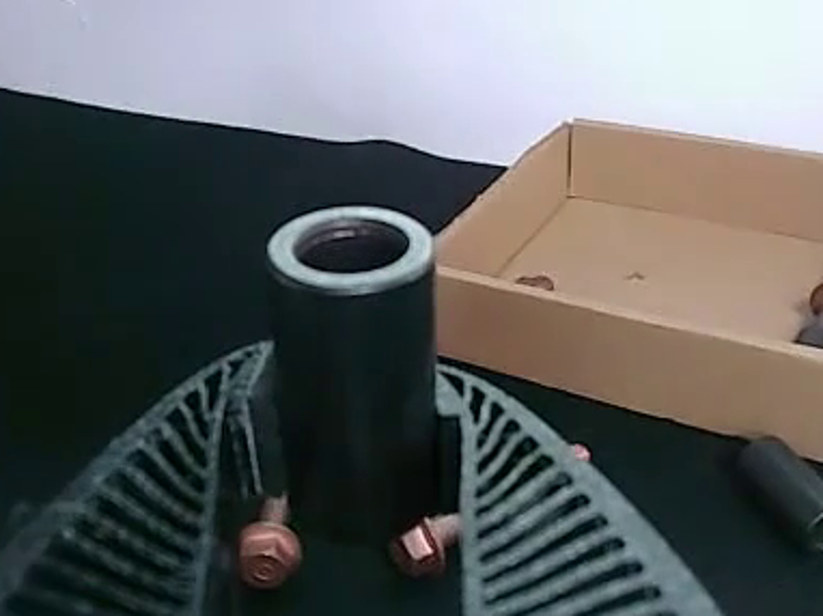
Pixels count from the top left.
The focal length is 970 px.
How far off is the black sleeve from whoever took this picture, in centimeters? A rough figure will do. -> 11 centimetres
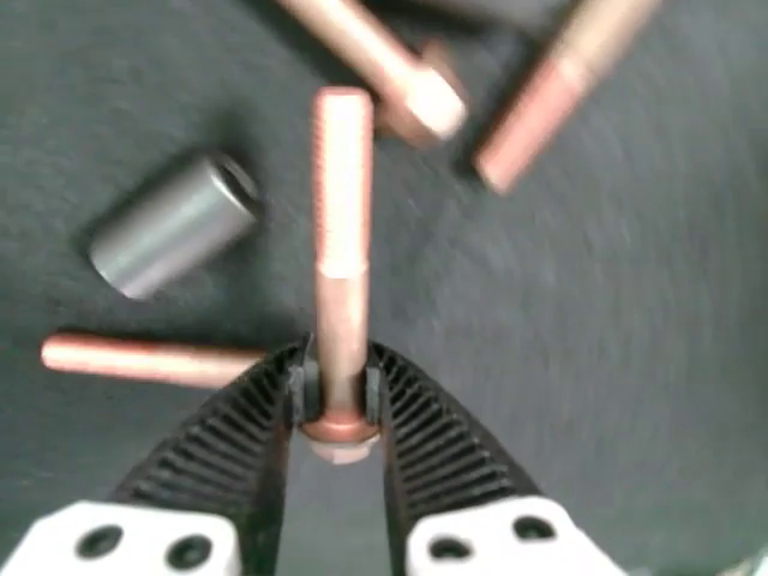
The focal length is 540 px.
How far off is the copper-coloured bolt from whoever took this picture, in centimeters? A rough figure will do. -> 10 centimetres
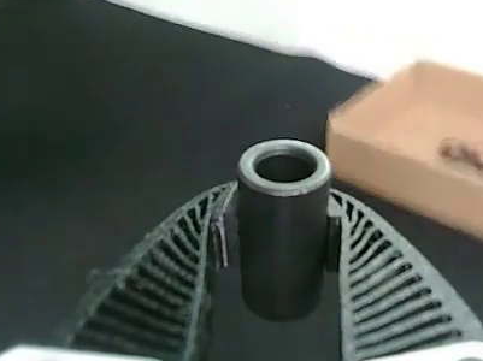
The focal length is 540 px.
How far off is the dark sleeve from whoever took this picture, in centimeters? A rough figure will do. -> 11 centimetres
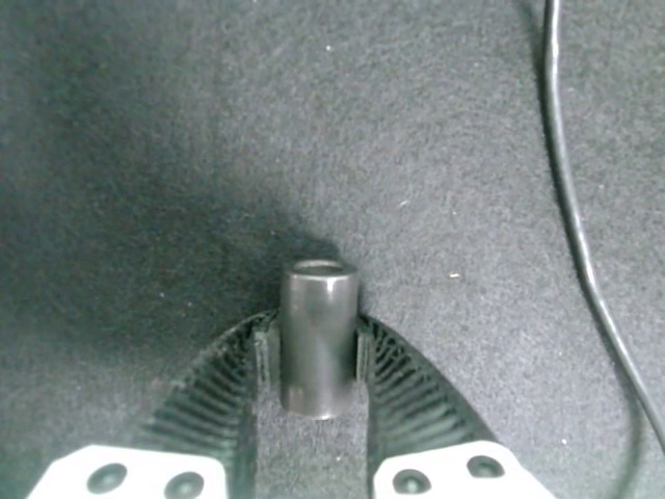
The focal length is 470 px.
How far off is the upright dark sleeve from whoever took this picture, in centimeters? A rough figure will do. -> 11 centimetres
